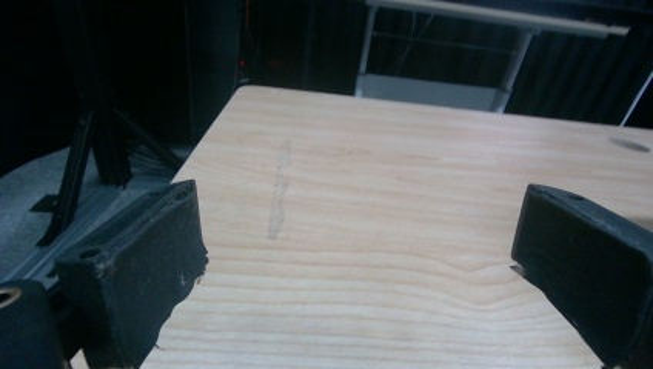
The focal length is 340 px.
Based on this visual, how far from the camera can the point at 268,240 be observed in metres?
0.207

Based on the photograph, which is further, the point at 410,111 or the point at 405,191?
the point at 410,111

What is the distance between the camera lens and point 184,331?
0.488ft

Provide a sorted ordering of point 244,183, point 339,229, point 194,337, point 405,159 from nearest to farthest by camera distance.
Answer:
point 194,337
point 339,229
point 244,183
point 405,159

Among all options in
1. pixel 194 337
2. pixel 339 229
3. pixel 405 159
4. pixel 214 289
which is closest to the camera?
pixel 194 337

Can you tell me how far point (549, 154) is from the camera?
38.3 centimetres

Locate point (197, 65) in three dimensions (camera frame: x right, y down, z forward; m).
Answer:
(-0.433, -0.403, 1.121)

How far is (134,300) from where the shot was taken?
0.210ft

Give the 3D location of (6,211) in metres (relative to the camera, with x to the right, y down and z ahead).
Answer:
(-0.836, 0.069, 0.868)

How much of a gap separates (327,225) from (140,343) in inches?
6.48

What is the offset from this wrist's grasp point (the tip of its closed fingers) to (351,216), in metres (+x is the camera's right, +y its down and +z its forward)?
(0.008, 0.015, 0.125)

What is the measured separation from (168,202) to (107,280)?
2.4 centimetres

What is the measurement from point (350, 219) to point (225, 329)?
112 millimetres

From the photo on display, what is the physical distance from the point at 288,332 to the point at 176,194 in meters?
0.099

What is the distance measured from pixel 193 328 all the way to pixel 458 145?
327 millimetres

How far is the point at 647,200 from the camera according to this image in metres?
0.306

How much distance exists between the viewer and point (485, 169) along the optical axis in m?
0.330

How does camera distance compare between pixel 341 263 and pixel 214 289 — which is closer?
pixel 214 289

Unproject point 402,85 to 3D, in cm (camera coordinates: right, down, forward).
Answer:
(28.4, -37.3, 125.0)

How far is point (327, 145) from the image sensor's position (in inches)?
13.46

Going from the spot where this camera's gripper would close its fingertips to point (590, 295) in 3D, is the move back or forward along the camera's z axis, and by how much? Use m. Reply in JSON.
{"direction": "back", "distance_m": 0.043}

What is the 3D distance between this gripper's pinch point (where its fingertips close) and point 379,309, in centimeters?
8.0

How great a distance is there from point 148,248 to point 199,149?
0.249 meters

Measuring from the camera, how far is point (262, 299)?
0.168m

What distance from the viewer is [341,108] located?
1.465 ft

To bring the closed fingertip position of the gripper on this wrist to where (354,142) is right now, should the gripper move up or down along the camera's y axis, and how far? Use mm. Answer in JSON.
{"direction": "up", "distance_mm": 53}

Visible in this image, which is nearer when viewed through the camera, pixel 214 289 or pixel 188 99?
pixel 214 289
